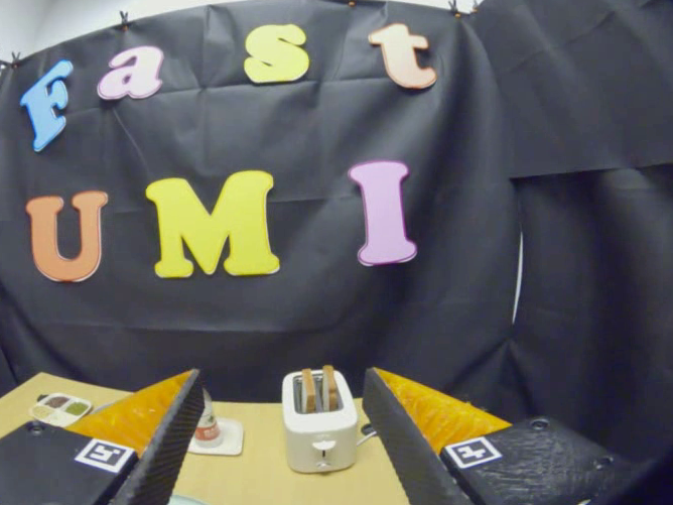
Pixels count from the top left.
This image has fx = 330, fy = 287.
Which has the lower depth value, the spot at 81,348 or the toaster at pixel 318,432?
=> Closer: the toaster at pixel 318,432
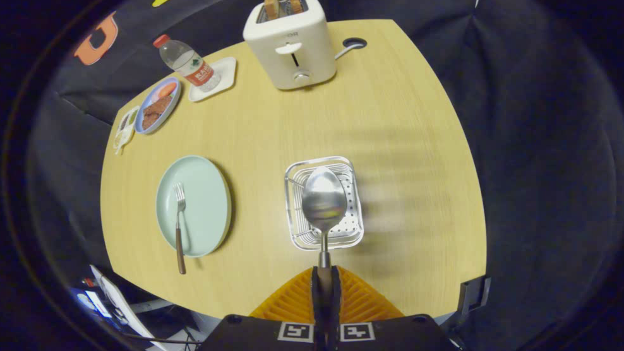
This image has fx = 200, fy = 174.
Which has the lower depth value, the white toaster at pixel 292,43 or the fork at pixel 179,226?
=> Closer: the white toaster
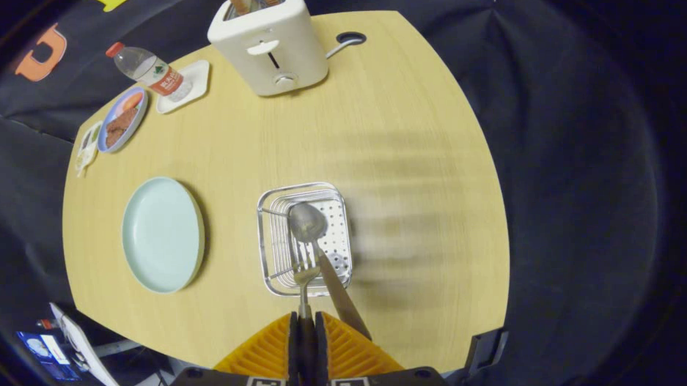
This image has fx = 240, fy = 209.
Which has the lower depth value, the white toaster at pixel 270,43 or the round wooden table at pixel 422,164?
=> Closer: the white toaster
